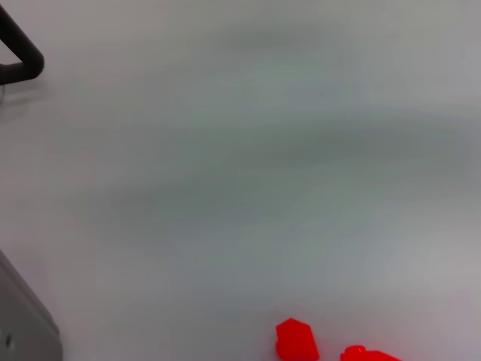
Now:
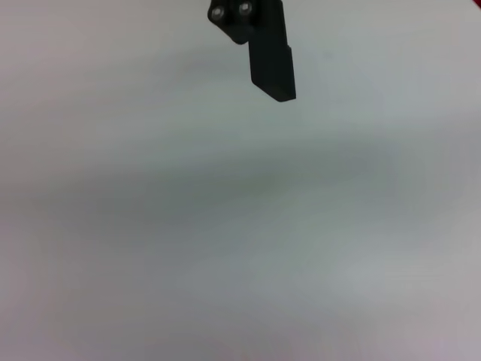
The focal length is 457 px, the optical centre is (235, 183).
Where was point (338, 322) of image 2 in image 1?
[400, 275]
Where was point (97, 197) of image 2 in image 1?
[166, 151]
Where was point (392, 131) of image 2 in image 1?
[462, 108]
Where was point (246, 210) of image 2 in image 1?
[309, 170]
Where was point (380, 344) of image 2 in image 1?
[443, 298]
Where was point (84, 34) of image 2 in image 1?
[160, 12]
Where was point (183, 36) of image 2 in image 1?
[254, 17]
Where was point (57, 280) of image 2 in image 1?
[127, 219]
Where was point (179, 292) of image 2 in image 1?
[242, 237]
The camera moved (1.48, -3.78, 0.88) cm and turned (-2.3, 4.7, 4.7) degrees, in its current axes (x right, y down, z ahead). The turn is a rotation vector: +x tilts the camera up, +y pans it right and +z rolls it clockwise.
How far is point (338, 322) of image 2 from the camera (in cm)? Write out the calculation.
Match in image 1: (400, 275)
Lens distortion: small
Corrected for the turn = (400, 275) rotated by (2.3, -4.7, -4.7) degrees = (364, 242)
Disparity in y = 242 - 322 = -80 px
Pixels from centre = 242 - 183 = 59 px
Depth = (focal length * move down - pixels from centre * move ahead) / disparity = (457 * (-3.78) - 59 * 0.88) / (-80) = (-1727.46 - 51.92) / (-80) = -1779.38 / (-80) = 22.2 cm
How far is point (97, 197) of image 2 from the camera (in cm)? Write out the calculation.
Match in image 1: (166, 151)
Lens distortion: small
Corrected for the turn = (166, 151) rotated by (2.3, -4.7, -4.7) degrees = (124, 139)
Disparity in y = 139 - 197 = -58 px
Pixels from centre = 139 - 183 = -44 px
Depth = (focal length * move down - pixels from centre * move ahead) / disparity = (457 * (-3.78) - (-44) * 0.88) / (-58) = (-1727.46 - (-38.72)) / (-58) = -1688.74 / (-58) = 29.1 cm
